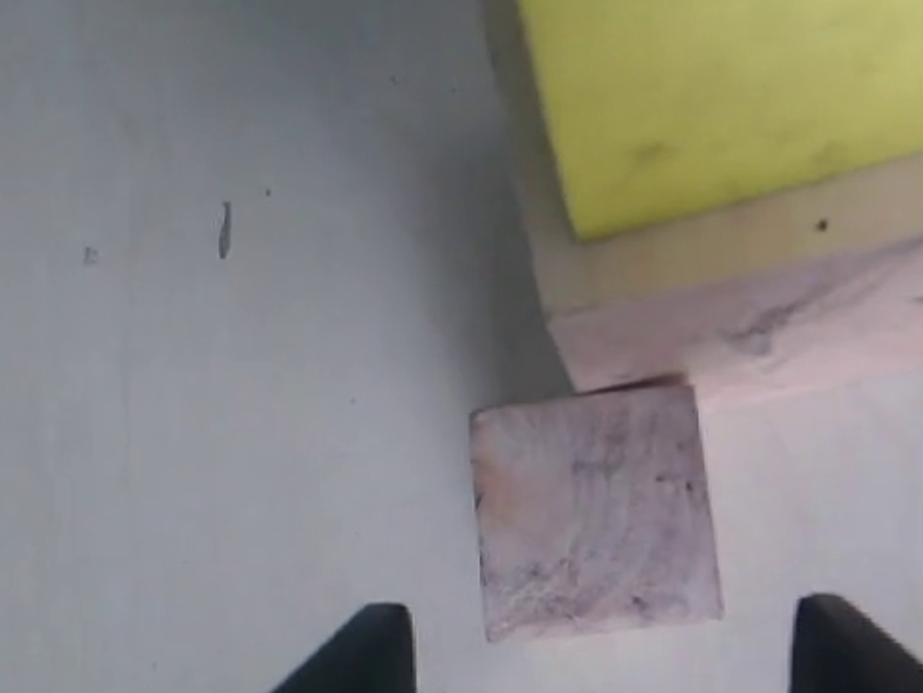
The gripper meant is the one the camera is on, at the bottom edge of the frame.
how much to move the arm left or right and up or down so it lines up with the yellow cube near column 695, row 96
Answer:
0.009 m to the right, 0.069 m up.
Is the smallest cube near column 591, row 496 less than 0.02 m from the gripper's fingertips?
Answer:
No.
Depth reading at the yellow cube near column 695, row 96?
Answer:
0.096 m.
